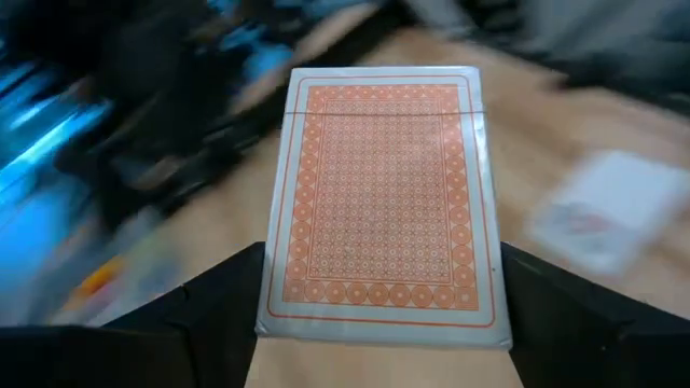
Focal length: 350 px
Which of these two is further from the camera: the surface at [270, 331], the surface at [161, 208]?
The surface at [161, 208]
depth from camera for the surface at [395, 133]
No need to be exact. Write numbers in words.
Eleven centimetres
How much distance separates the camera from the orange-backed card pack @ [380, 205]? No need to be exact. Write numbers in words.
Ten centimetres
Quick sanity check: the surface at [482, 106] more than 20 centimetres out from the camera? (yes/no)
No
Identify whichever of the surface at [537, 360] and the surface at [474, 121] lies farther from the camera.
The surface at [474, 121]
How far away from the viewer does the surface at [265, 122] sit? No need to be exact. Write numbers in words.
Fifty-three centimetres
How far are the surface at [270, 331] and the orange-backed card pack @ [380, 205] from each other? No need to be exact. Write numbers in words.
Four centimetres
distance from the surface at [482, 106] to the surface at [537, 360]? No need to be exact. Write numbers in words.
Seven centimetres
